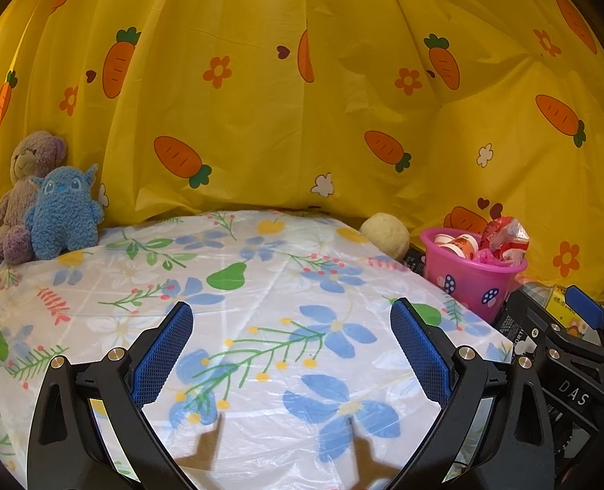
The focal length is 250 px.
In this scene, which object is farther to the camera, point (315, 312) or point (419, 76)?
point (419, 76)

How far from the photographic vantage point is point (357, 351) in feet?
0.824

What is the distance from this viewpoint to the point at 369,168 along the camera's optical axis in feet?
2.191

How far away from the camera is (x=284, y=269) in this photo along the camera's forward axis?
1.338 feet

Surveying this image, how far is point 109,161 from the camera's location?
0.369 metres

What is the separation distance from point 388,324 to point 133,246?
0.462m

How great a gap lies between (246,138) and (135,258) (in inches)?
13.34

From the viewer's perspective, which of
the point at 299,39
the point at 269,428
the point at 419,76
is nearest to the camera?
the point at 269,428

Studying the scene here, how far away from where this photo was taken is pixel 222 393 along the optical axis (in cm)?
18.3

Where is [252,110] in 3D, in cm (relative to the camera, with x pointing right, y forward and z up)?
(-10.4, 45.6, 28.8)

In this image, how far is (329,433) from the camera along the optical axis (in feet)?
0.514

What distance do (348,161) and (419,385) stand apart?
554 millimetres

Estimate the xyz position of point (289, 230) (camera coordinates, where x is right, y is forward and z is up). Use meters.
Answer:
(-0.028, 0.536, 0.032)

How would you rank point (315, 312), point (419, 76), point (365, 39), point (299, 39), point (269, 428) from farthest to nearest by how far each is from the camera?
point (419, 76), point (365, 39), point (299, 39), point (315, 312), point (269, 428)

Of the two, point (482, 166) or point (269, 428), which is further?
point (482, 166)

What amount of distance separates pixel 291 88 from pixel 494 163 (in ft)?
1.763

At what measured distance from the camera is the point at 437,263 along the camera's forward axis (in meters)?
0.382

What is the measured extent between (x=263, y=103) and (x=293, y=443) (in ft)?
1.811

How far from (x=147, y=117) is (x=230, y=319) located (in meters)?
0.462

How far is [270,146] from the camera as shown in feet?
1.629

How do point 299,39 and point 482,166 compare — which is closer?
point 299,39

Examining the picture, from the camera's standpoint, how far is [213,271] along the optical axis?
1.233 ft

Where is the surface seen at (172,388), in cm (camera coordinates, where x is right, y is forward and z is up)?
(-11.7, 17.3, -13.4)
